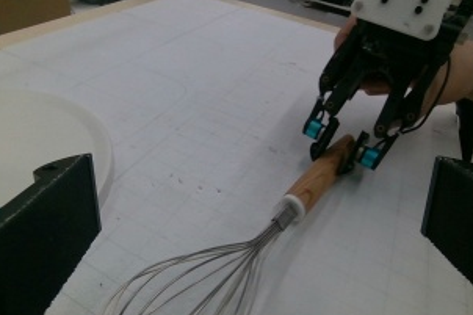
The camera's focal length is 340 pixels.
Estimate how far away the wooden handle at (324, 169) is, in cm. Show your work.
Actual size: about 2.1 cm
Opposite edges: (315, 161), (335, 179)
Size in pixels = sqrt((335 - 315)^2 + (179 - 161)^2) = 27 px
Distance from the camera = focal length * actual size / size in pixels = 340 * 2.1 / 27 = 26.4 cm
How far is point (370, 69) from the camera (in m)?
0.28
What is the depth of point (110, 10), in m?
0.55
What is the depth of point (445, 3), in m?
0.21
